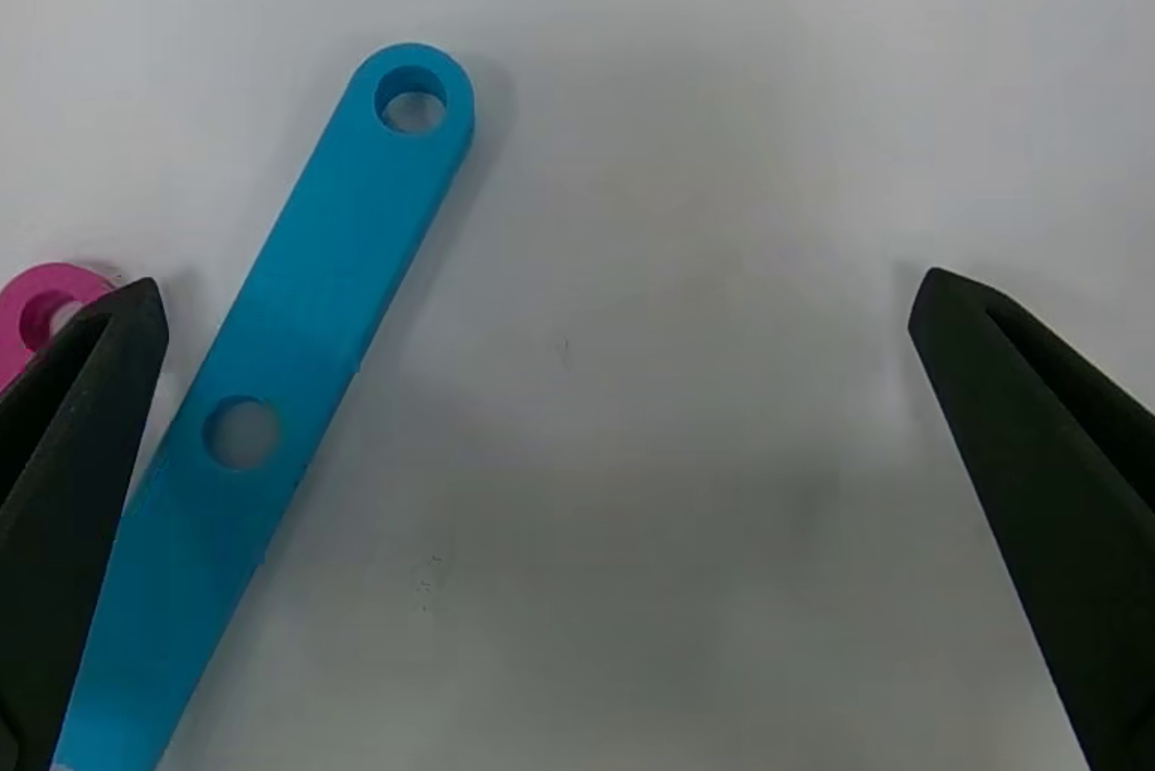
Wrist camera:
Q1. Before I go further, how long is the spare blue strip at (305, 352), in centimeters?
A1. 10.6 centimeters

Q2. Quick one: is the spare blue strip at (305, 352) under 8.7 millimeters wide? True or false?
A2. False

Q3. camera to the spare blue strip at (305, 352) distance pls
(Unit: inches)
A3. 5.2 inches

